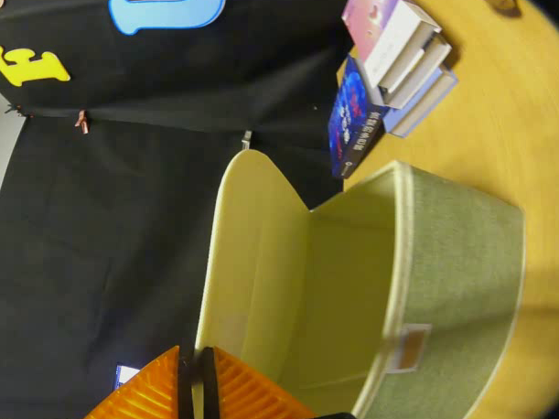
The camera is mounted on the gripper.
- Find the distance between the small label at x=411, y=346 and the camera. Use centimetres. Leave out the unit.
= 16.0
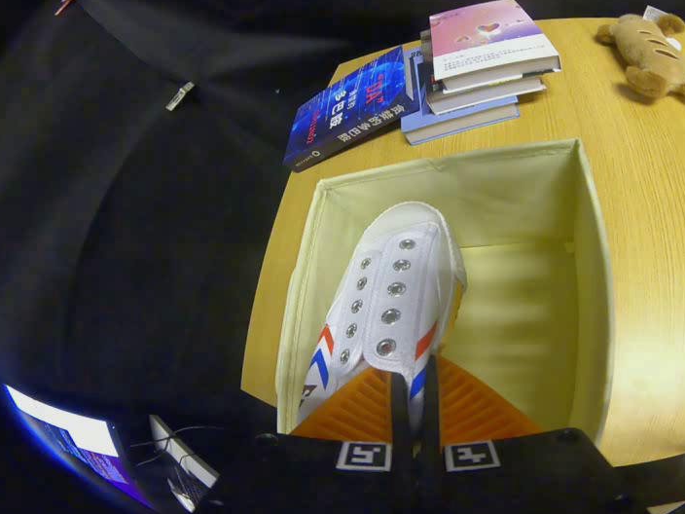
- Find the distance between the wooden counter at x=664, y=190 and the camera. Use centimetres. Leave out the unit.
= 19.6
